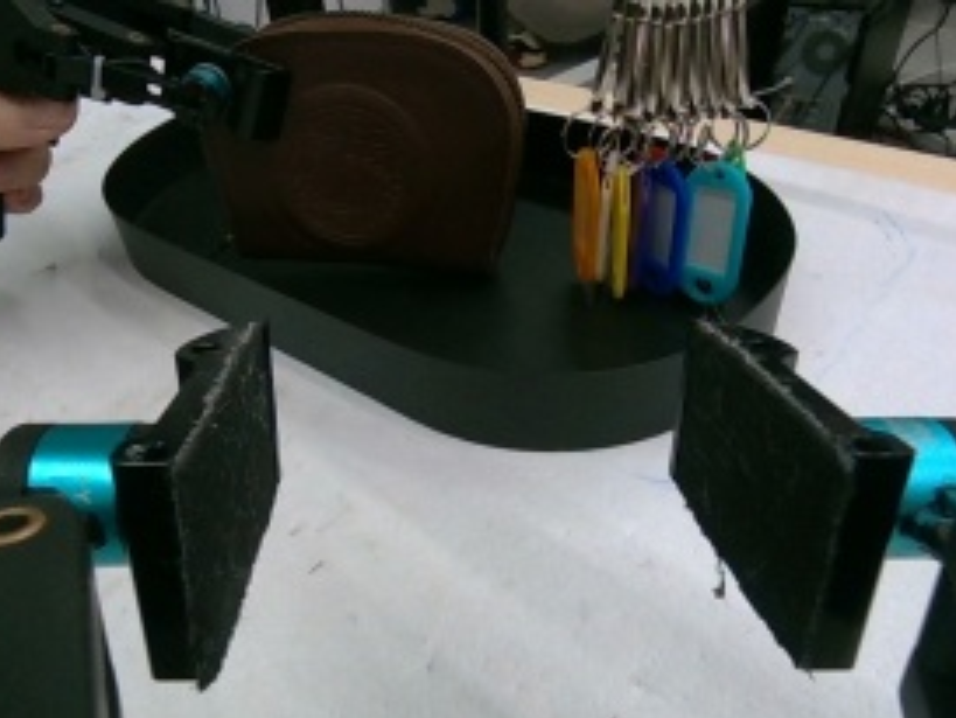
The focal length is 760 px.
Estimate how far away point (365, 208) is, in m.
0.27
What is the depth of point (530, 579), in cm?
19.1
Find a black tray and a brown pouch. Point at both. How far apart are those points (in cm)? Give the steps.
Black tray: pixel (470, 337), depth ≈ 26.4 cm
Brown pouch: pixel (376, 183), depth ≈ 26.2 cm
Difference in the image plane ≈ 6.2 cm
Depth difference = 26.4 − 26.2 = 0.2 cm
Distance = √(difference in the image plane² + depth difference²) = √(6.2² + 0.2²) = 6.2 cm
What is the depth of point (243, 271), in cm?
31.6
